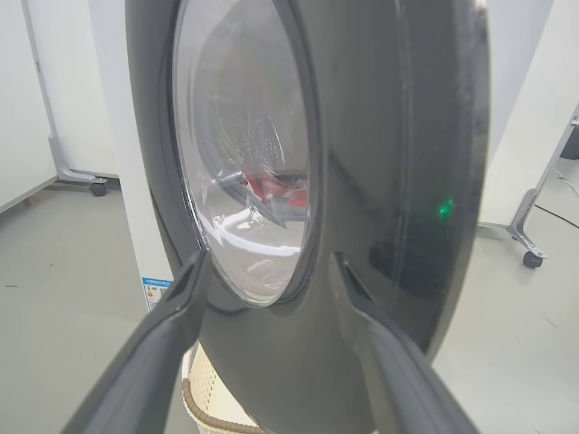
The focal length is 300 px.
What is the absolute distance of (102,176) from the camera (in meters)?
1.09

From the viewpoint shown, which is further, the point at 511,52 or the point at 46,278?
the point at 46,278

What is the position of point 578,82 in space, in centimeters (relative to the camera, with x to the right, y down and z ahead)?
(86.9, -40.4, 89.0)

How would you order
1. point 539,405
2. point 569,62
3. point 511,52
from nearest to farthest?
1. point 511,52
2. point 539,405
3. point 569,62

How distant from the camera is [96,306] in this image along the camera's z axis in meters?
0.63

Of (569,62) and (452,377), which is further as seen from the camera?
(569,62)

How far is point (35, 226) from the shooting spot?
854 mm

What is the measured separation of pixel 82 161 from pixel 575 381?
61.42 inches

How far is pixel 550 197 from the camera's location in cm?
160.3

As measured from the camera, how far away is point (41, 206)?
957 millimetres

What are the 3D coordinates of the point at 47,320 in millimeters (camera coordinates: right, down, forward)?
(-512, 219, 576)

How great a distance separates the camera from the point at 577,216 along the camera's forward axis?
56.08 inches

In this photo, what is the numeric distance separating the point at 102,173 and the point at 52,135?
20.1cm

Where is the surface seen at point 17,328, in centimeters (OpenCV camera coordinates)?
(-55.5, 22.7, 54.6)

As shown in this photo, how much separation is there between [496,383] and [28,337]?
0.95 meters

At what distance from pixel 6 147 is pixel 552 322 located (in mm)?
1627

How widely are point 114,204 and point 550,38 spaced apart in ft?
4.76

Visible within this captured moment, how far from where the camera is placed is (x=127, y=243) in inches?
33.17

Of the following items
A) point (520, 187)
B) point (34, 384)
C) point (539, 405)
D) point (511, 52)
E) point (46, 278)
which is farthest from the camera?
point (520, 187)

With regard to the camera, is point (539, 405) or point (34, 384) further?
point (539, 405)

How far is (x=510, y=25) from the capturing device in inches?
14.37

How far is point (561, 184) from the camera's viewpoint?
1.83m

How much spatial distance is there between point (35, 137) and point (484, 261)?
1.56 meters
